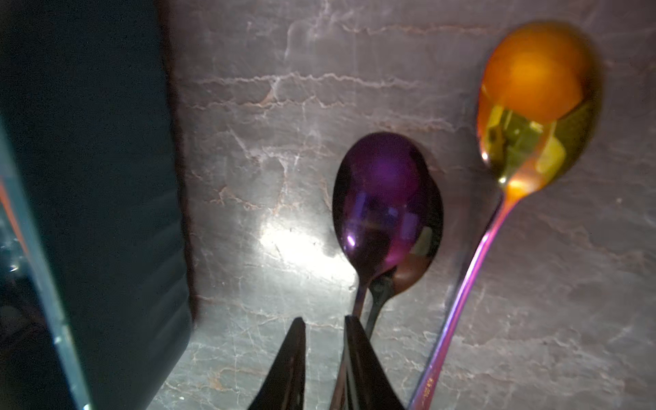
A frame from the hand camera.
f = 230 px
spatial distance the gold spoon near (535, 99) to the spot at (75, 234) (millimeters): 148
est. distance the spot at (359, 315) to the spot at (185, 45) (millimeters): 148
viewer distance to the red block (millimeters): can't see any red block
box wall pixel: (88, 177)
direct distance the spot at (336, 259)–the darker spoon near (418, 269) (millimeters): 40
